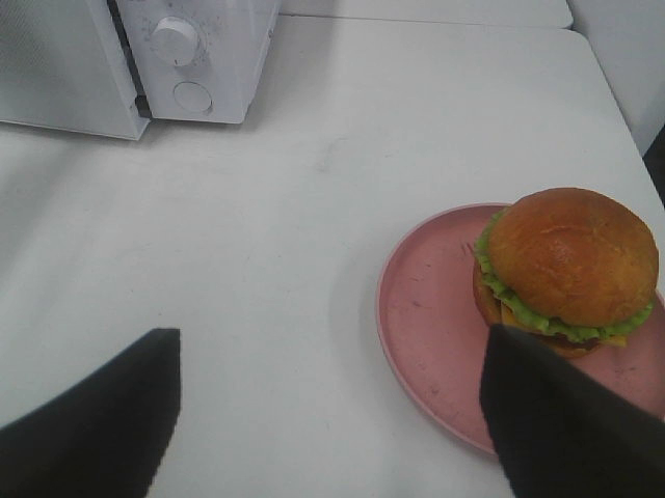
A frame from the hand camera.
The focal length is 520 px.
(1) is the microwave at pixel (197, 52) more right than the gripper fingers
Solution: no
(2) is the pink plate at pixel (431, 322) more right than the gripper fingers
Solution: yes
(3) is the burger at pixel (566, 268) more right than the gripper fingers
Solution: yes
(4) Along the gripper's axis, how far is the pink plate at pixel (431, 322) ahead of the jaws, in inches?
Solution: about 9.2 in
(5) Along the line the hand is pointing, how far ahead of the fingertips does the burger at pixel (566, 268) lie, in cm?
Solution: about 16.7 cm
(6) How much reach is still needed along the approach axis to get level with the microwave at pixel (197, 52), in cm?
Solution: about 38.3 cm
